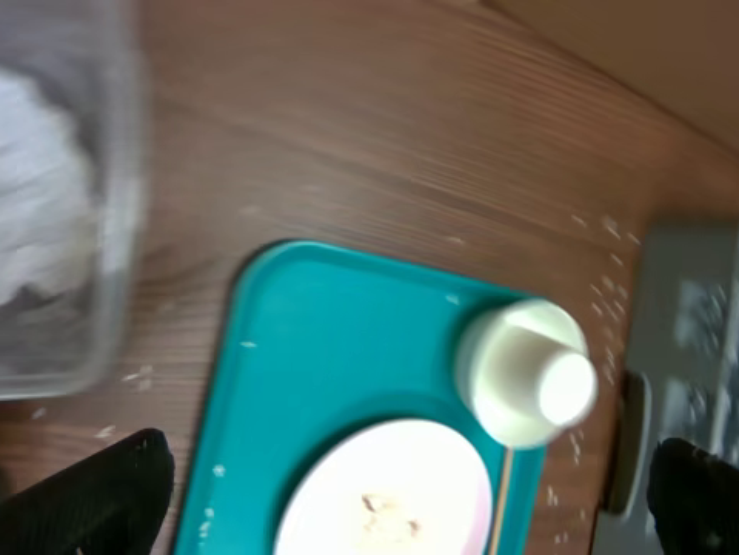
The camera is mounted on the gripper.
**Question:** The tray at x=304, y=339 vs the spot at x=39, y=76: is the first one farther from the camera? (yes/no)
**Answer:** yes

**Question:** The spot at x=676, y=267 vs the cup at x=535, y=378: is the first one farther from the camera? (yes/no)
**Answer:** yes

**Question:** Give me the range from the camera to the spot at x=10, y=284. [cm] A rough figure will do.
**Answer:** 29 centimetres, roughly.

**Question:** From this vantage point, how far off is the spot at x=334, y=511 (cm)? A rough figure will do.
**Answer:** Maybe 38 centimetres.

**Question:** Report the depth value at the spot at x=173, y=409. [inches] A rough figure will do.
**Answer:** It's 13 inches away.

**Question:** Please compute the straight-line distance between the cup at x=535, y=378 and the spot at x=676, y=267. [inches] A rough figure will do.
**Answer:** Estimated: 9 inches.

